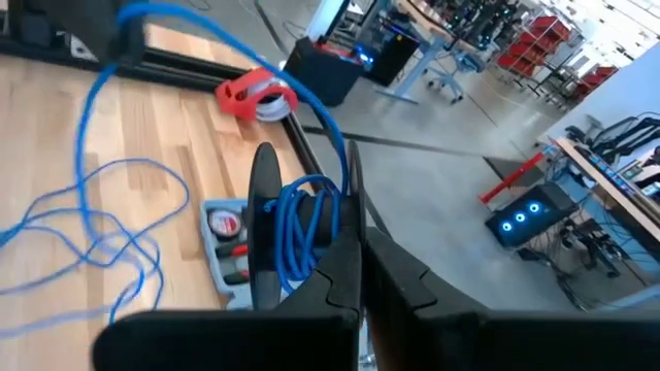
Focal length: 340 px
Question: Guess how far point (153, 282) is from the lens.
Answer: 0.343 m

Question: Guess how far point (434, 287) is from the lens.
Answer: 0.064 m

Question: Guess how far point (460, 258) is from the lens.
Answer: 2.158 m

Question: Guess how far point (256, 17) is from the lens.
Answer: 3.145 m

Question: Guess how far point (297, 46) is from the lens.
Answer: 2.218 m

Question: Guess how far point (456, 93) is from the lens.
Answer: 4.517 m

